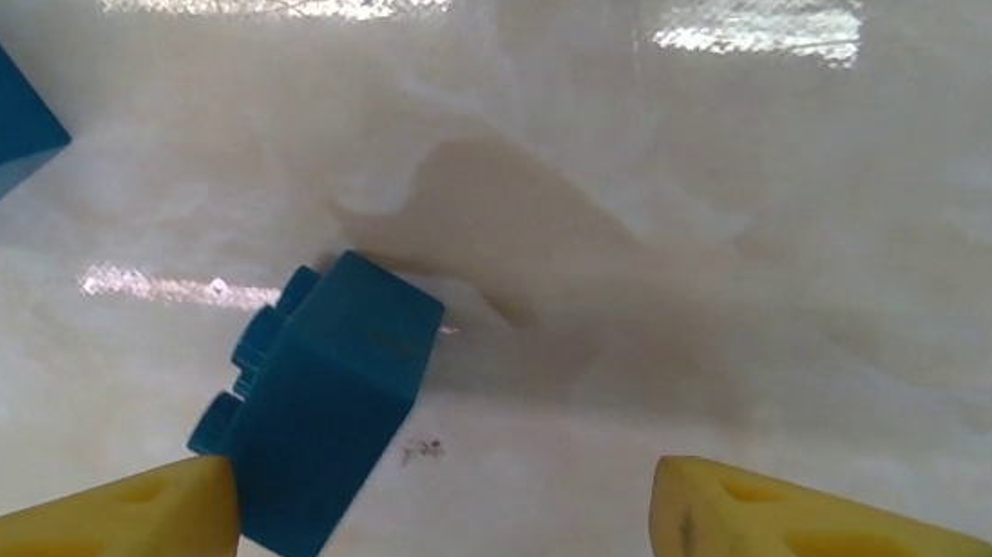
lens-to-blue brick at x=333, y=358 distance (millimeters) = 89
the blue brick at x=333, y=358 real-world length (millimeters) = 41
